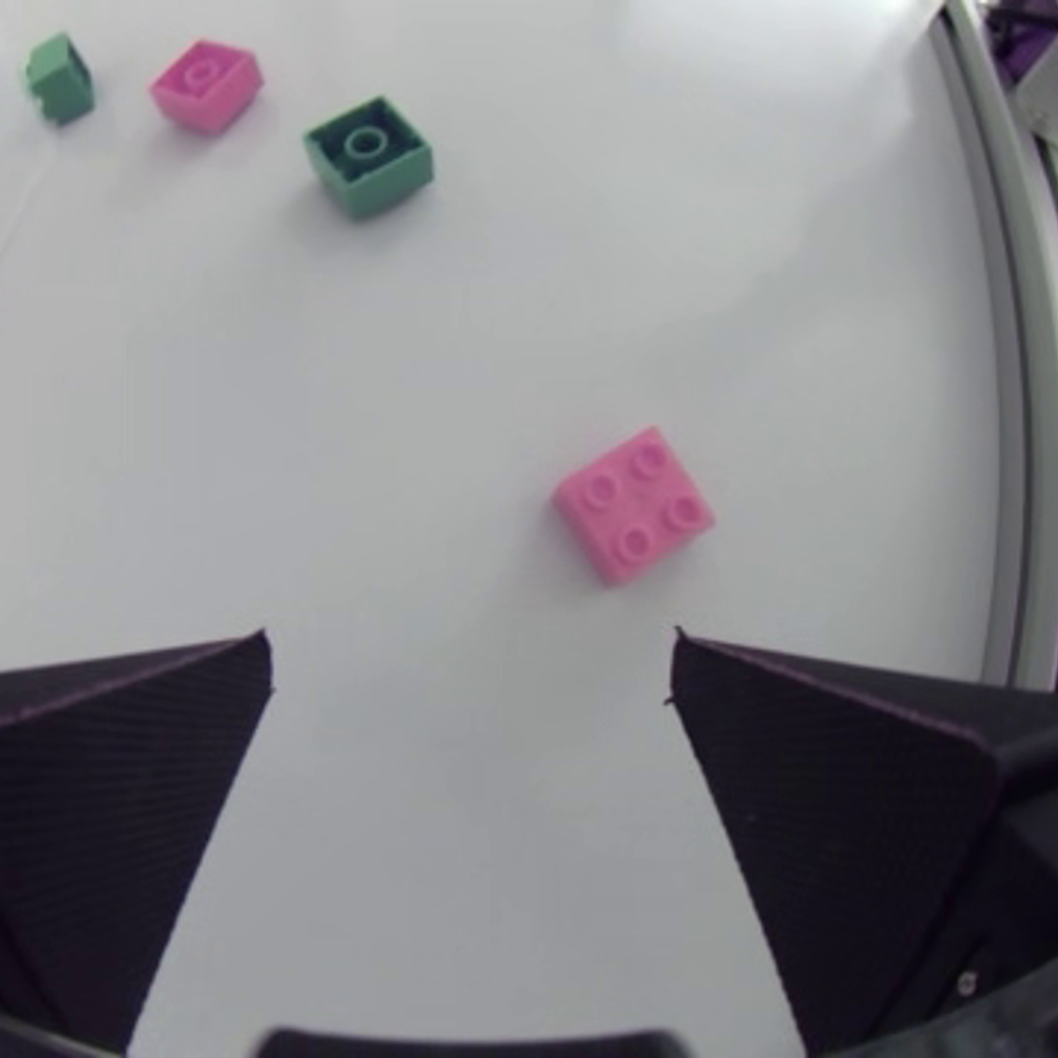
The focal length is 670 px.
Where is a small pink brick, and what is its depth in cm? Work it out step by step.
Position in the image: (630, 504)
Endpoints: (581, 540), (685, 473)
Size in the image = √((685 - 581)² + (540 - 473)²) = 124 px
Real size ≈ 3.3 cm
Distance = focal length · real size / size in the image = 670 · 3.3 / 124 = 17.8 cm
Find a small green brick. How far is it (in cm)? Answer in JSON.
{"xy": [368, 151], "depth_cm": 20.1}
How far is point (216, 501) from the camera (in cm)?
18.8
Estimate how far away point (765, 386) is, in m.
0.197
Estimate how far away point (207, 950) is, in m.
0.157
